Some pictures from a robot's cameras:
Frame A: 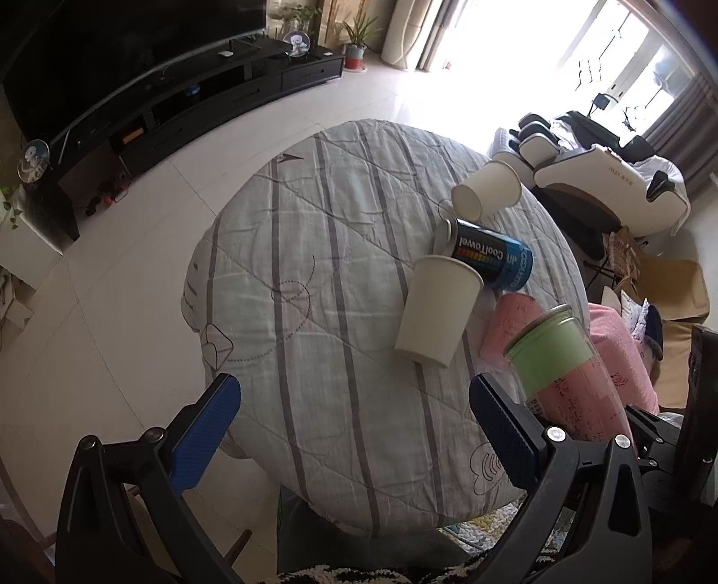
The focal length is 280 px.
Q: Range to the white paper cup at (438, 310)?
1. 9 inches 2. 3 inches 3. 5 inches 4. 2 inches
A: 1.
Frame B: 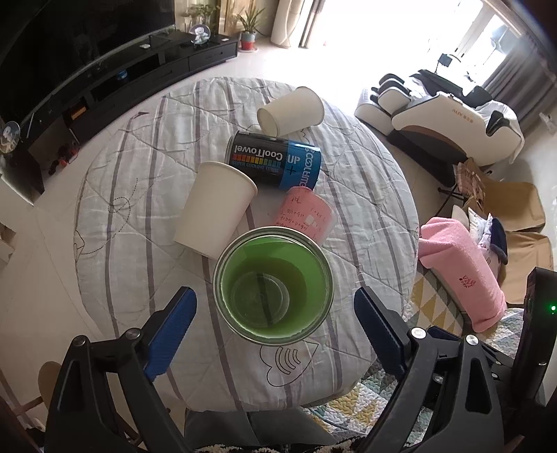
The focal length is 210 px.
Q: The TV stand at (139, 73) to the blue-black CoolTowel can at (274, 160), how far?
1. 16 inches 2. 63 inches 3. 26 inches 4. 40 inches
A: 2.
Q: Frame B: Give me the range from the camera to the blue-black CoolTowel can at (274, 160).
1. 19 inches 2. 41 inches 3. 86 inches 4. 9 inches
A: 4.
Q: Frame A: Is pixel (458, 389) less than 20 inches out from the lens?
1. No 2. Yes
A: 2.
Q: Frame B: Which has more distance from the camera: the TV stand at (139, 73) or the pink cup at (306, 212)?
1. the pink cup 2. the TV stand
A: 2.
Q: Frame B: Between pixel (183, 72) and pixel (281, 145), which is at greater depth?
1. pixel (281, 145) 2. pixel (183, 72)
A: 2.
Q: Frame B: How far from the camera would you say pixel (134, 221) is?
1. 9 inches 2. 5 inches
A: 1.
